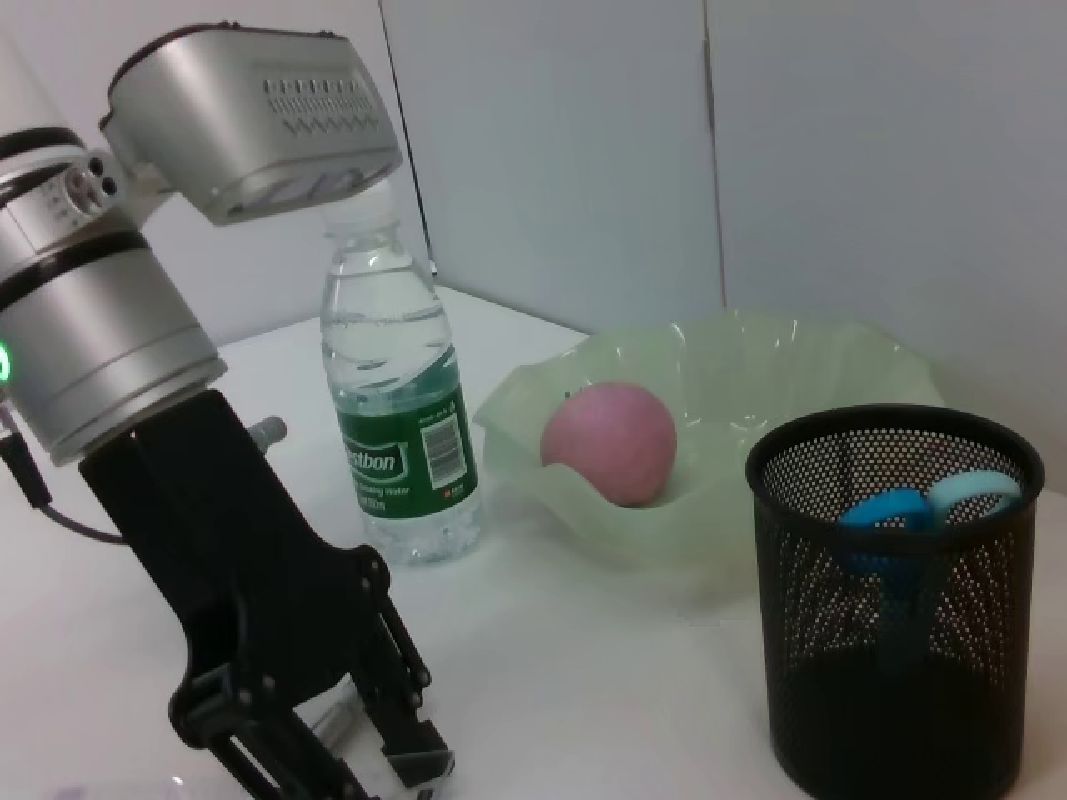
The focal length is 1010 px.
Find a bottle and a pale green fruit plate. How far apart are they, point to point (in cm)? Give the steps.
Bottle: pixel (390, 362), depth ≈ 44.2 cm
Pale green fruit plate: pixel (739, 374), depth ≈ 56.0 cm
Offset in the image plane ≈ 17.5 cm
Depth offset = 56.0 − 44.2 = 11.8 cm
Straight-line distance = √(offset in the image plane² + depth offset²) = √(17.5² + 11.8²) = 21.1 cm
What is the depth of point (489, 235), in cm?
83.7
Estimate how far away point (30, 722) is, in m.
0.421
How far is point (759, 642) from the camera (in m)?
0.401
